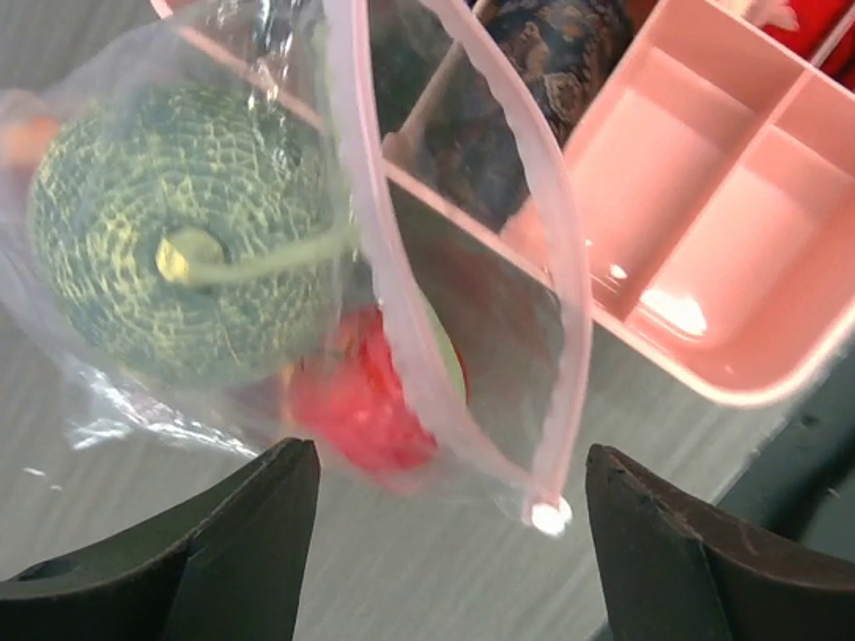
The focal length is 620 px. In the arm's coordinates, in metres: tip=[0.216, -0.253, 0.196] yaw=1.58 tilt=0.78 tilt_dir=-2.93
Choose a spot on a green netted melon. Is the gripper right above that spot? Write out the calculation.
Green netted melon: pixel (219, 164)
Where the gripper would land: (469, 434)
Offset right in the picture ≈ -0.086 m
Offset up in the picture ≈ 0.082 m
Picture right, in the arm's axes = (cos(yaw), sin(yaw)) = (cos(1.58), sin(1.58)) = (-0.009, 1.000)
Picture up, in the arm's axes = (-sin(yaw), cos(yaw)) = (-1.000, -0.009)
Move = offset right · picture right + offset up · picture up = -0.086 · (-0.009, 1.000) + 0.082 · (-1.000, -0.009) = (-0.081, -0.087) m
Target = tip + move = (0.216, -0.253) + (-0.081, -0.087) = (0.135, -0.340) m
Length of the move = √((-0.081)² + (-0.087)²) = 0.119 m
Lined up (within 0.02 m)? 0.119 ≥ 0.02, so no
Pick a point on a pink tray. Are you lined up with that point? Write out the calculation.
Pink tray: pixel (755, 205)
Where the gripper would land: (469, 434)
Offset right in the picture ≈ 0.108 m
Offset up in the picture ≈ 0.083 m
Picture right, in the arm's axes = (cos(yaw), sin(yaw)) = (cos(1.58), sin(1.58)) = (-0.009, 1.000)
Picture up, in the arm's axes = (-sin(yaw), cos(yaw)) = (-1.000, -0.009)
Move = offset right · picture right + offset up · picture up = 0.108 · (-0.009, 1.000) + 0.083 · (-1.000, -0.009) = (-0.084, 0.107) m
Target = tip + move = (0.216, -0.253) + (-0.084, 0.107) = (0.132, -0.146) m
Length of the move = √((-0.084)² + 0.107²) = 0.136 m
Lined up (within 0.02 m)? 0.136 ≥ 0.02, so no
